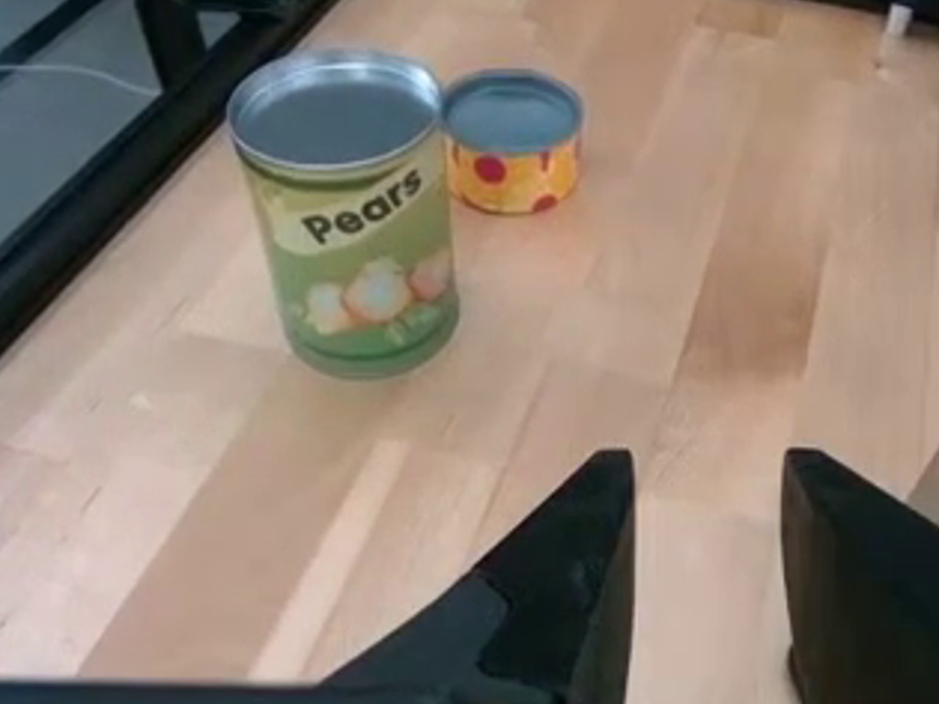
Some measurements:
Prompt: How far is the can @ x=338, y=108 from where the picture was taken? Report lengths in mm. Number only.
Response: 310

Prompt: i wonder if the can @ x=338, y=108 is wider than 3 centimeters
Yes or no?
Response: yes

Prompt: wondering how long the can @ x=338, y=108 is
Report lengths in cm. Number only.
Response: 11.3

